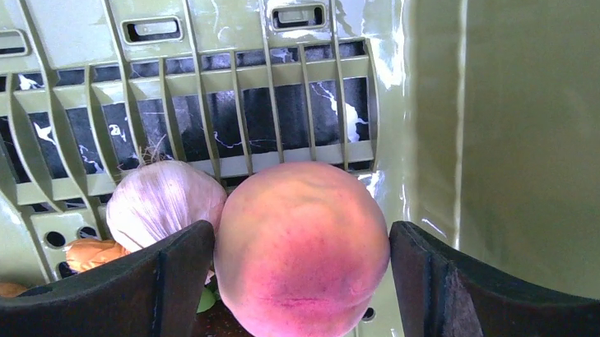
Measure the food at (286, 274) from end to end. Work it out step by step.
Real size ~ 6.9 cm
Edges: (256, 335), (339, 169)
Apparent size = sqrt((339 - 256)**2 + (335 - 169)**2) = 186 px
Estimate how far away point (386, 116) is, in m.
0.186
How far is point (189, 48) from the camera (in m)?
0.165
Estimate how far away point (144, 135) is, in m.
0.175
